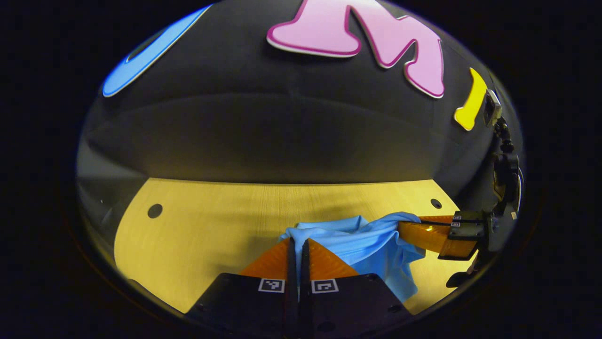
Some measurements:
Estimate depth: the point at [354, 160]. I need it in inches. 12.0 in
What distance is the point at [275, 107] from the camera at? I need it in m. 0.185 m
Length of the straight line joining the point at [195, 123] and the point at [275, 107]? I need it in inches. 5.0 in
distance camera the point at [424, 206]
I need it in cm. 35.4 cm
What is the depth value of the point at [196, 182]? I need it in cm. 33.5 cm
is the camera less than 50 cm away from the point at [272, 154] yes
